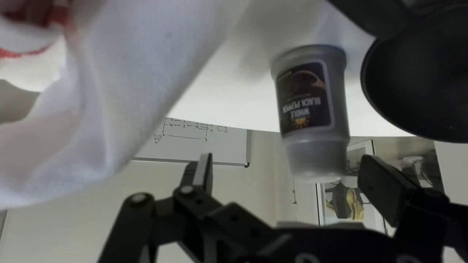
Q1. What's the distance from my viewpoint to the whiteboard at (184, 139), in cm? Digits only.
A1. 139

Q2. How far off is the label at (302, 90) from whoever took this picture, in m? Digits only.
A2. 0.15

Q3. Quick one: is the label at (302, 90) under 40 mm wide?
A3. Yes

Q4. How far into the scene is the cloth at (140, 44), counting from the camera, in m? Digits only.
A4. 0.07

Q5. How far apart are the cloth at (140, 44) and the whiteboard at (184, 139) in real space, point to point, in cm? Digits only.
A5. 134

